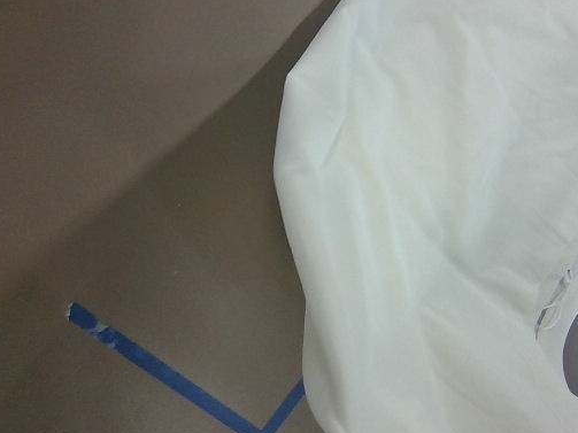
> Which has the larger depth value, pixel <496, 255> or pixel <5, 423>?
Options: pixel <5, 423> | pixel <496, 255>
pixel <496, 255>
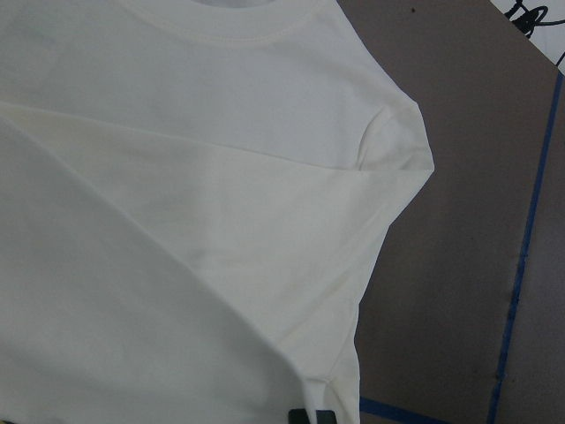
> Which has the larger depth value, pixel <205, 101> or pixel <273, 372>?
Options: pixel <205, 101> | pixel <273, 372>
pixel <205, 101>
